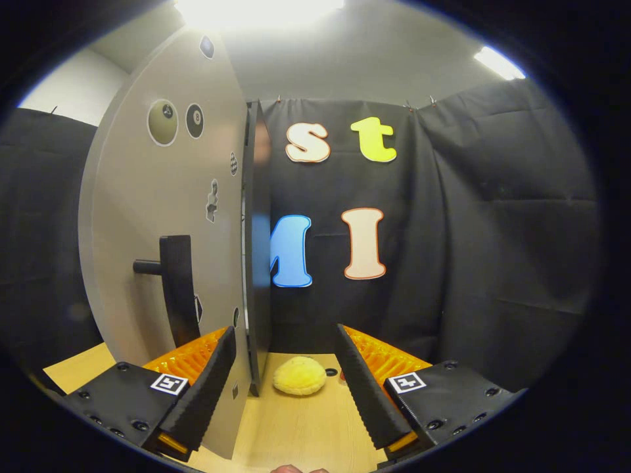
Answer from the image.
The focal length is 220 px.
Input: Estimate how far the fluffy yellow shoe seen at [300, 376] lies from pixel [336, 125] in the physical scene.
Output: Around 108.0 centimetres
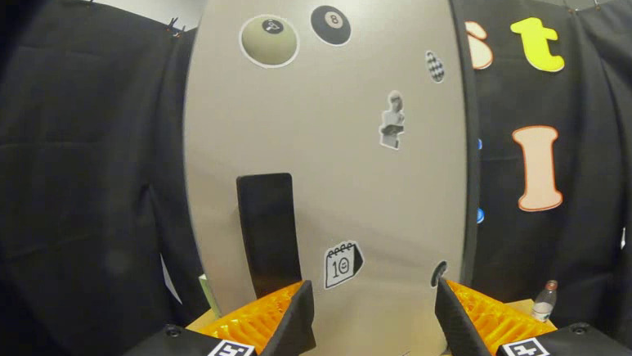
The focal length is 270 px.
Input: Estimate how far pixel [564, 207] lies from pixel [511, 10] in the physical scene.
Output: Around 83.2 centimetres
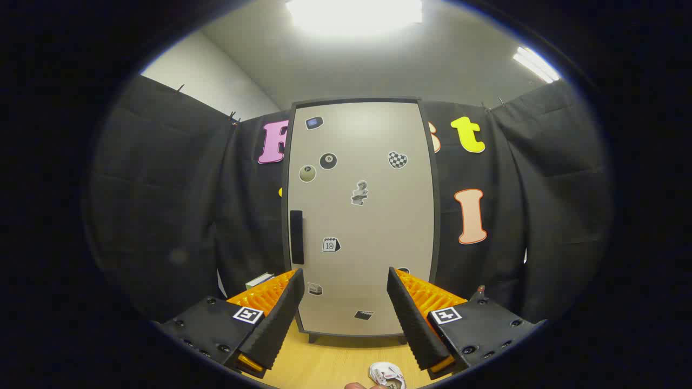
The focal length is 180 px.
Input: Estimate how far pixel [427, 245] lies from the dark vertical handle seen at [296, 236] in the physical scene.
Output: Around 30.1 centimetres
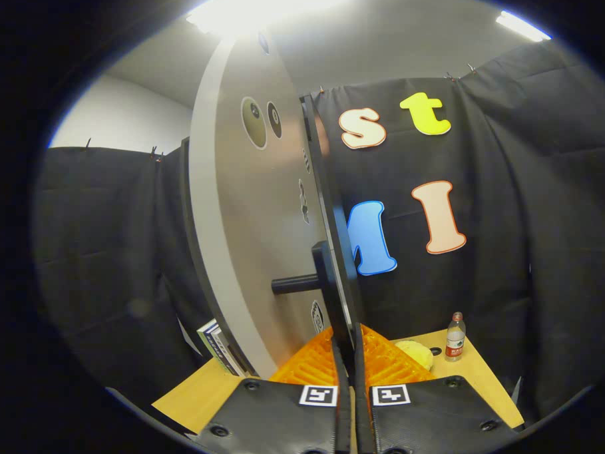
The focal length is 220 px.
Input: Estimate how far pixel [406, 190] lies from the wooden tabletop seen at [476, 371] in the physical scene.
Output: Around 76.2 centimetres
